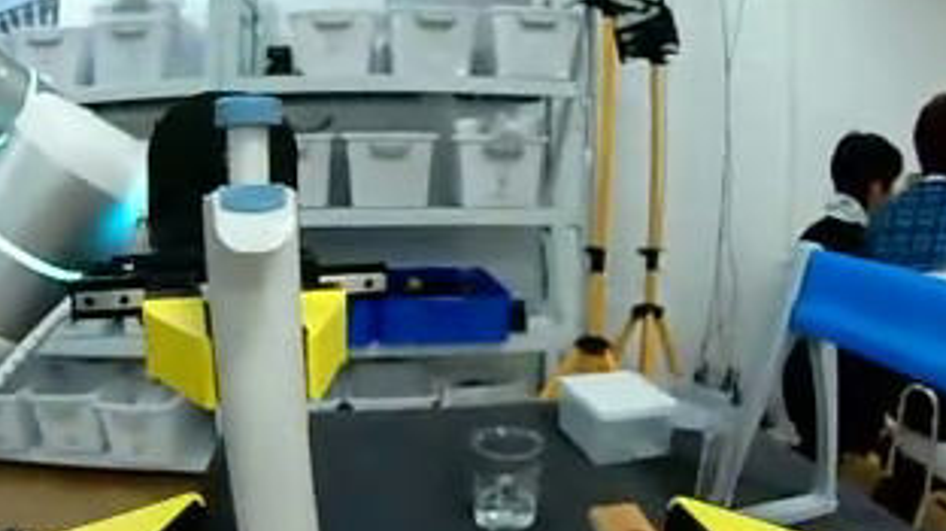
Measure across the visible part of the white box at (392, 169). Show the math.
True size ≈ 24.5 cm
Edges: (350, 169), (429, 169)
Size in the image = 429 - 350 = 79 px
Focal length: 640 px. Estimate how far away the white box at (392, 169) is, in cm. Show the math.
Distance = focal length * true size / size in the image = 640 * 24.5 / 79 = 198.5 cm
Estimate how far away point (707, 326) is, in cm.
274.5
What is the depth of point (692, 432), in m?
0.763
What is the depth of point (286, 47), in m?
2.078
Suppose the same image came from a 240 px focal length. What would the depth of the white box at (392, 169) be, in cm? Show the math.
Distance = focal length * true size / size in the image = 240 * 24.5 / 79 = 74.4 cm
